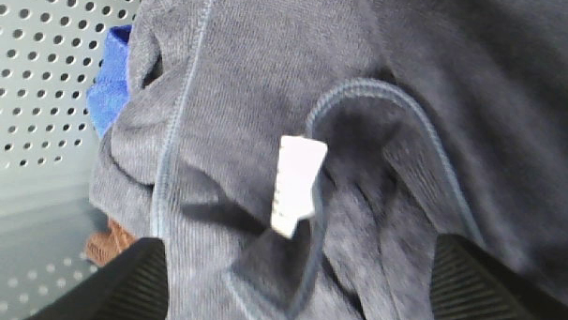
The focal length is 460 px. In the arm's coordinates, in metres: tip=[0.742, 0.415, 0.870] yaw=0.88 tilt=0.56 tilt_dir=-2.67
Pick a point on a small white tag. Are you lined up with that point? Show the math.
Small white tag: pixel (296, 181)
Spot straight below the gripper: (380, 209)
Offset right in the picture: about -0.007 m
Offset up in the picture: about 0.021 m
Picture right, in the arm's axes = (cos(yaw), sin(yaw)) = (cos(0.88), sin(0.88)) = (0.637, 0.771)
Picture up, in the arm's axes = (-sin(yaw), cos(yaw)) = (-0.771, 0.637)
Move = offset right * picture right + offset up * picture up = -0.007 * (0.637, 0.771) + 0.021 * (-0.771, 0.637) = (-0.021, 0.008) m
Target = tip + move = (0.742, 0.415) + (-0.021, 0.008) = (0.721, 0.423) m
Distance to move = sqrt((-0.021)^2 + 0.008^2) = 0.022 m
Lined up (within 0.02 m)? 0.022 >= 0.02, so no
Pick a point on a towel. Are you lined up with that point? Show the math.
Towel: pixel (280, 66)
Spot straight below the gripper: (380, 209)
Offset right in the picture: about -0.050 m
Offset up in the picture: about 0.054 m
Picture right, in the arm's axes = (cos(yaw), sin(yaw)) = (cos(0.88), sin(0.88)) = (0.637, 0.771)
Picture up, in the arm's axes = (-sin(yaw), cos(yaw)) = (-0.771, 0.637)
Move = offset right * picture right + offset up * picture up = -0.050 * (0.637, 0.771) + 0.054 * (-0.771, 0.637) = (-0.073, -0.004) m
Target = tip + move = (0.742, 0.415) + (-0.073, -0.004) = (0.669, 0.411) m
Distance to move = sqrt((-0.073)^2 + (-0.004)^2) = 0.073 m
Lined up (within 0.02 m)? 0.073 >= 0.02, so no
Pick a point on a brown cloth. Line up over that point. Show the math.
Brown cloth: pixel (109, 244)
Spot straight below the gripper: (380, 209)
Offset right in the picture: about -0.138 m
Offset up in the picture: about -0.037 m
Picture right, in the arm's axes = (cos(yaw), sin(yaw)) = (cos(0.88), sin(0.88)) = (0.637, 0.771)
Picture up, in the arm's axes = (-sin(yaw), cos(yaw)) = (-0.771, 0.637)
Move = offset right * picture right + offset up * picture up = -0.138 * (0.637, 0.771) + (-0.037) * (-0.771, 0.637) = (-0.059, -0.130) m
Target = tip + move = (0.742, 0.415) + (-0.059, -0.130) = (0.683, 0.285) m
Distance to move = sqrt((-0.059)^2 + (-0.130)^2) = 0.143 m
Already lined up (within 0.02 m)? 0.143 >= 0.02, so no
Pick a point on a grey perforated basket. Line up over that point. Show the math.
Grey perforated basket: pixel (56, 55)
Spot straight below the gripper: (380, 209)
Offset right in the picture: about -0.171 m
Offset up in the picture: about 0.058 m
Picture right, in the arm's axes = (cos(yaw), sin(yaw)) = (cos(0.88), sin(0.88)) = (0.637, 0.771)
Picture up, in the arm's axes = (-sin(yaw), cos(yaw)) = (-0.771, 0.637)
Move = offset right * picture right + offset up * picture up = -0.171 * (0.637, 0.771) + 0.058 * (-0.771, 0.637) = (-0.154, -0.095) m
Target = tip + move = (0.742, 0.415) + (-0.154, -0.095) = (0.588, 0.320) m
Distance to move = sqrt((-0.154)^2 + (-0.095)^2) = 0.181 m
Already lined up (within 0.02 m)? 0.181 >= 0.02, so no
